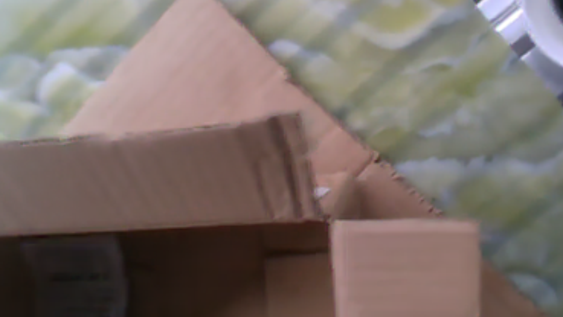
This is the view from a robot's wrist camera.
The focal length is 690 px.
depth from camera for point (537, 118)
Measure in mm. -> about 391 mm
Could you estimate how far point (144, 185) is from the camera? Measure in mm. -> about 255 mm
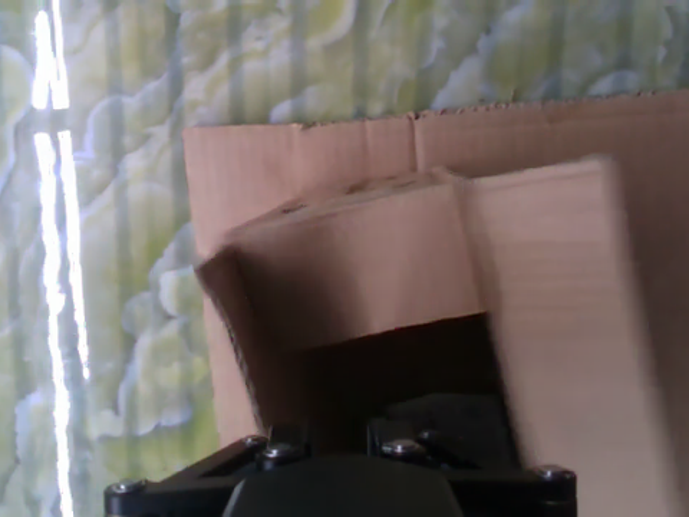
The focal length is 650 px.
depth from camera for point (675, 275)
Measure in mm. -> about 416 mm
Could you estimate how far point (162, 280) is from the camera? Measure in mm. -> about 453 mm
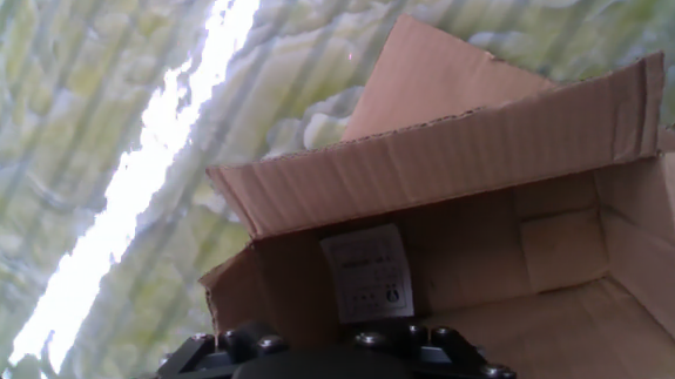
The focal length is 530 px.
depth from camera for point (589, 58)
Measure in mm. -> about 383 mm
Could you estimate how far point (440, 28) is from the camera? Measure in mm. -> about 404 mm
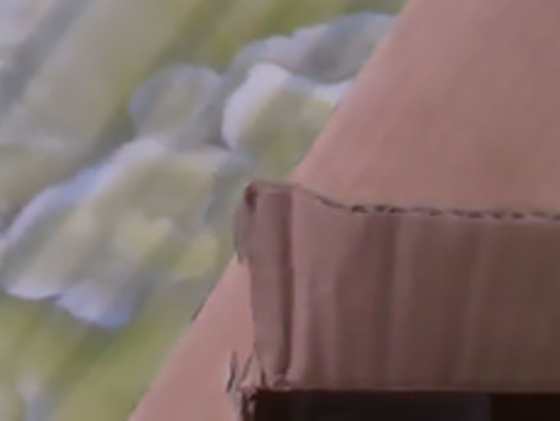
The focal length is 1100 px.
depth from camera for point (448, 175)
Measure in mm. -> about 362 mm
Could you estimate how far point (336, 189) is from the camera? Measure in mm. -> about 365 mm
